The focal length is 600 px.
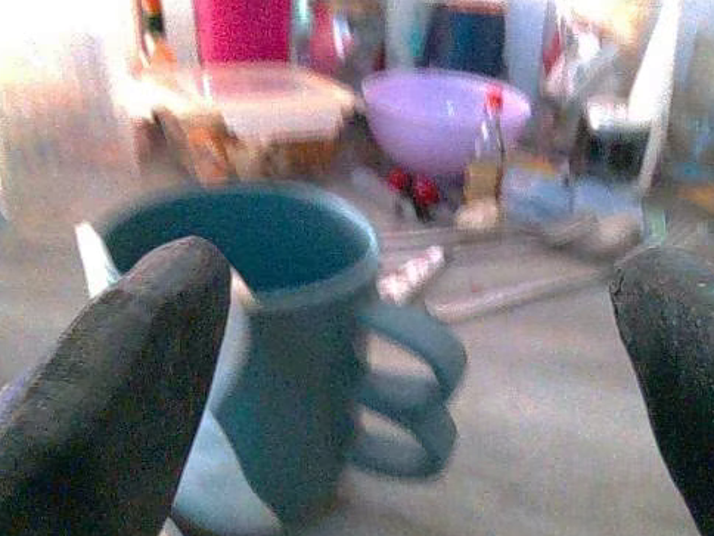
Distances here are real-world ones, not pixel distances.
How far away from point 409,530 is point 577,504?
5.8 centimetres

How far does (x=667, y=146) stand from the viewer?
516 mm

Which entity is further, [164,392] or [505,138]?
[505,138]

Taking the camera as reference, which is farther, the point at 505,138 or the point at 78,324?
the point at 505,138

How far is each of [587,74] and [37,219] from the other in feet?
1.425

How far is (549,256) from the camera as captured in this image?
0.368 metres

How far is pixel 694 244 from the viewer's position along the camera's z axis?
392 mm

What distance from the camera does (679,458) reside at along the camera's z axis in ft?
0.258

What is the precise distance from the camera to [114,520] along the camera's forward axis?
6.6 centimetres

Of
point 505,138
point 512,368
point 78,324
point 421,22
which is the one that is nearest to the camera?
point 78,324

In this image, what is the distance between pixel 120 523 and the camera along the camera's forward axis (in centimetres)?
6.7

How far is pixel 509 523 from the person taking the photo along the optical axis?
0.194 m

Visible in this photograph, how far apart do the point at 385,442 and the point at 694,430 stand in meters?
0.114

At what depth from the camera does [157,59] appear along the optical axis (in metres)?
0.558

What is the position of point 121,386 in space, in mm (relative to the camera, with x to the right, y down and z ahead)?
(-24, 12, 63)

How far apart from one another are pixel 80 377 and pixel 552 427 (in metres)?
0.209

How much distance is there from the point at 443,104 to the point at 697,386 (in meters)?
0.477

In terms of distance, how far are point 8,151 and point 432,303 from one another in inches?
9.52

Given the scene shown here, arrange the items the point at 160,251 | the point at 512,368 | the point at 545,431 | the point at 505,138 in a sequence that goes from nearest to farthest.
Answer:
the point at 160,251 < the point at 545,431 < the point at 512,368 < the point at 505,138

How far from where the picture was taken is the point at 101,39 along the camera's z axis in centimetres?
31.1

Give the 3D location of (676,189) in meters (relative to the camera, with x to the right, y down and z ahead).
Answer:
(0.267, -0.065, 0.487)

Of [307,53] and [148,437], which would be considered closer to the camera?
[148,437]

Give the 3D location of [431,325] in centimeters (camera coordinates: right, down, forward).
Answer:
(1.9, 1.5, 15.4)
